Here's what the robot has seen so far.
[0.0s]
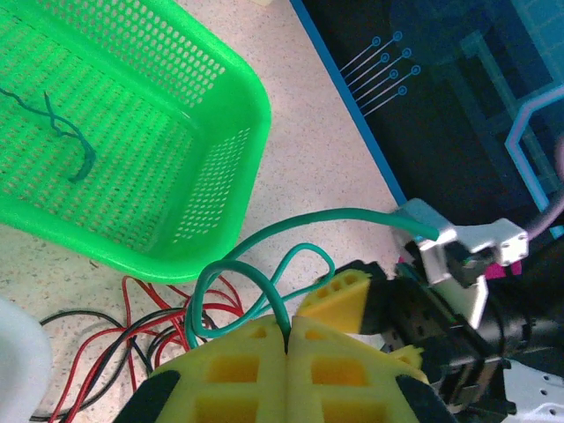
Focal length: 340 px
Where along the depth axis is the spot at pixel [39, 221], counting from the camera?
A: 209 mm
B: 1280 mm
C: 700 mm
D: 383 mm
A: 209 mm
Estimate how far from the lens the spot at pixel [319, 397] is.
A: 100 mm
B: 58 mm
B: 58 mm
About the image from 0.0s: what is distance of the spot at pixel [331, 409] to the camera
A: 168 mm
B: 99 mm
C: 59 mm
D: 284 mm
C: 59 mm
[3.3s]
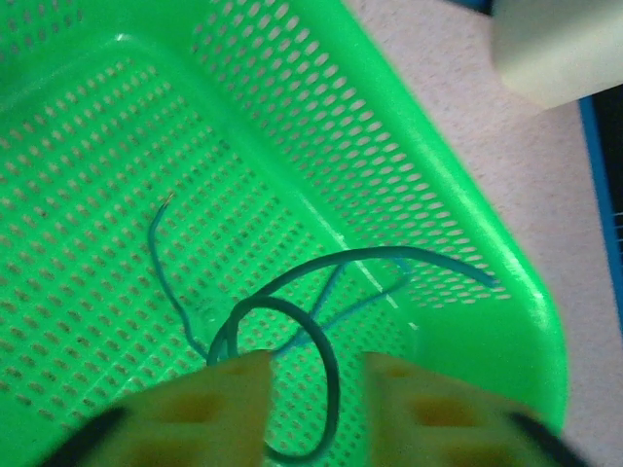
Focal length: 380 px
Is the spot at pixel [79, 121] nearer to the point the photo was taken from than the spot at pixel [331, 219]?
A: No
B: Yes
B: Yes
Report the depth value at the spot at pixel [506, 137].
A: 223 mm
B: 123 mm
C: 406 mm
C: 406 mm
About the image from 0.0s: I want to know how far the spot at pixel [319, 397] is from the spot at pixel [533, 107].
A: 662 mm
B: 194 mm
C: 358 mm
A: 662 mm
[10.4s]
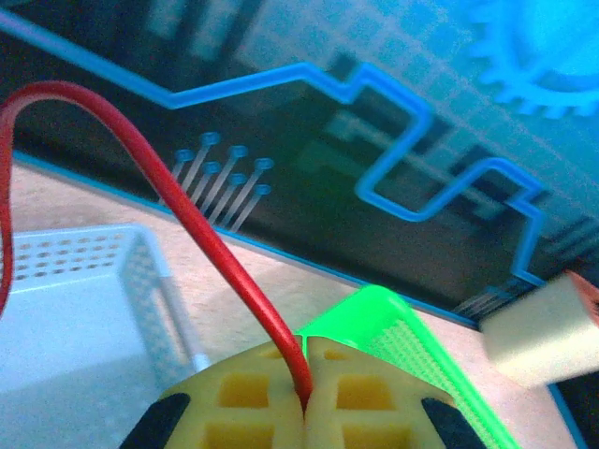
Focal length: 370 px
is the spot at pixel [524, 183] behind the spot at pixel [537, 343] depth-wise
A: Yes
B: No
B: No
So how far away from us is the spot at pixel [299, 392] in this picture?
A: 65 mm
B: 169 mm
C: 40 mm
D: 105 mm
A: 65 mm
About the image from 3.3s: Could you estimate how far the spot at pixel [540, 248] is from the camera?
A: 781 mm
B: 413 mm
B: 413 mm
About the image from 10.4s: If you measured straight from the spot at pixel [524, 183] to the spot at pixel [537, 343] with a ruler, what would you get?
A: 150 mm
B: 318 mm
B: 318 mm
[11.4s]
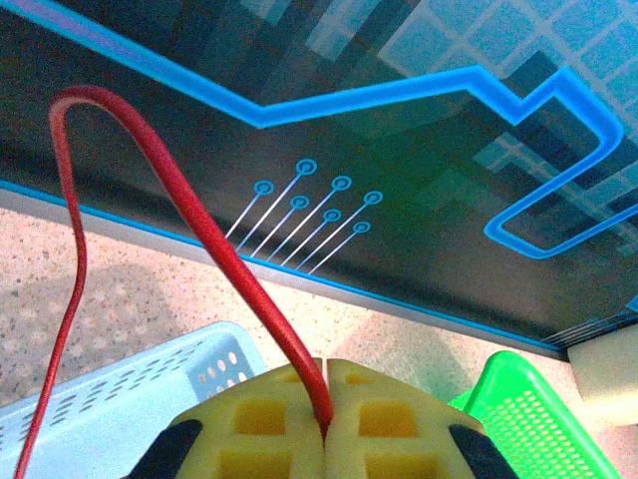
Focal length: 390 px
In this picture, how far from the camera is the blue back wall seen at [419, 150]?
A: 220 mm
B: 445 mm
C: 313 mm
C: 313 mm
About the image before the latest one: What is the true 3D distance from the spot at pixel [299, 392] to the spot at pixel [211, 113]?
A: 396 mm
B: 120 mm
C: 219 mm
A: 396 mm
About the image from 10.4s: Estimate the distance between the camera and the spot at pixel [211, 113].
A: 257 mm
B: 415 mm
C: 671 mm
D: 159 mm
B: 415 mm
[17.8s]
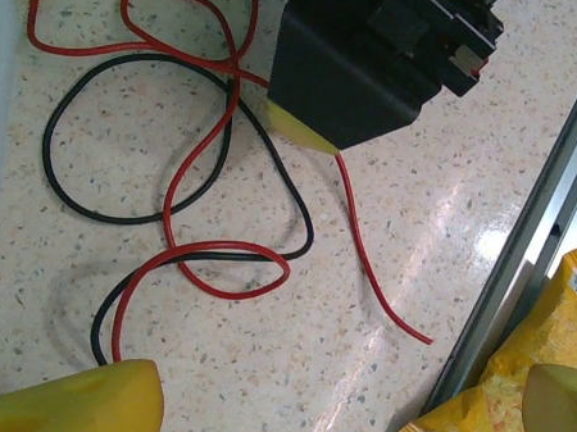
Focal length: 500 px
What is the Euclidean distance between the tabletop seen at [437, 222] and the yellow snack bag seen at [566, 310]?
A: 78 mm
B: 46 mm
A: 78 mm
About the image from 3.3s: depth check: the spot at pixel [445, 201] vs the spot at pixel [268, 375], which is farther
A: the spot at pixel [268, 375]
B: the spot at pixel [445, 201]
B: the spot at pixel [445, 201]
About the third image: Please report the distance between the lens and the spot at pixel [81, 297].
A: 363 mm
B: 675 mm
A: 363 mm
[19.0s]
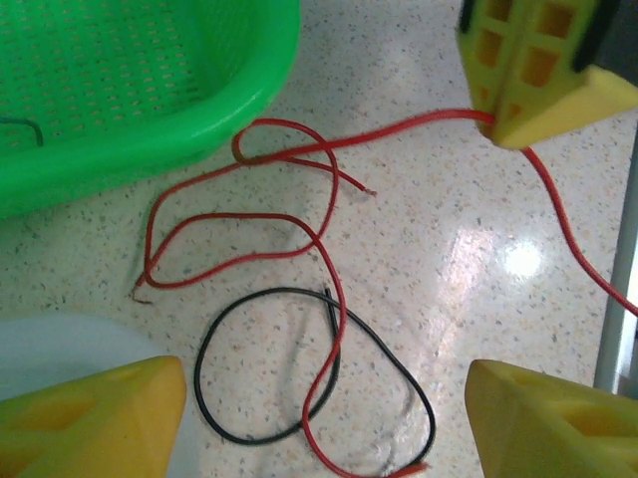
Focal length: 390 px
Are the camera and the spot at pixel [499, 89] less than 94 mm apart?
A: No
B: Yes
A: No
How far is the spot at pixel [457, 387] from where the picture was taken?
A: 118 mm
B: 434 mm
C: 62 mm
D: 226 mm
D: 226 mm
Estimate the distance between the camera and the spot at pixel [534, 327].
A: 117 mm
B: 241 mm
B: 241 mm
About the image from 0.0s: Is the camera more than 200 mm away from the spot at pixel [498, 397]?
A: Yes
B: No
A: Yes
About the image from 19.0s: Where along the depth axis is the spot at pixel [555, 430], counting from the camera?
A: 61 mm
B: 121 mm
A: 61 mm
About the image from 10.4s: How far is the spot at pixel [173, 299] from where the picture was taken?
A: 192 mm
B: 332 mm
B: 332 mm
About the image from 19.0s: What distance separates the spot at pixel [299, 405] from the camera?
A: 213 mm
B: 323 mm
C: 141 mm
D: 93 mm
A: 213 mm
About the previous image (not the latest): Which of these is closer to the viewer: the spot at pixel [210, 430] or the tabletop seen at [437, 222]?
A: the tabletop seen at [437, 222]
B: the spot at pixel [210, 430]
B: the spot at pixel [210, 430]
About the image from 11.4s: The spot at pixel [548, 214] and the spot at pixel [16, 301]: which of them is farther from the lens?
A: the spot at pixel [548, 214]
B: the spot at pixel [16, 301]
A: the spot at pixel [548, 214]
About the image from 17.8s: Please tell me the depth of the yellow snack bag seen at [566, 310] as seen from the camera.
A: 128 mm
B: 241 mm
B: 241 mm
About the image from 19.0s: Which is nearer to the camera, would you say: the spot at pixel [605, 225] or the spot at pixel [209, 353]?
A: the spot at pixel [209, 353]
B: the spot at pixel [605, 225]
A: the spot at pixel [209, 353]
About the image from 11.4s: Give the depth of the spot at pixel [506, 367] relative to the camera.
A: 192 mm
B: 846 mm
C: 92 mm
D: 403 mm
D: 403 mm
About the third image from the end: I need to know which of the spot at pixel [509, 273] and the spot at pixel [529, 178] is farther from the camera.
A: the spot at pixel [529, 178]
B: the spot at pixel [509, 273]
B: the spot at pixel [509, 273]
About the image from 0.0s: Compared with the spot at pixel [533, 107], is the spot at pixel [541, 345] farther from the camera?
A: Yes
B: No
B: No
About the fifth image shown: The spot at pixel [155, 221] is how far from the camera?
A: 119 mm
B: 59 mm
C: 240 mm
C: 240 mm
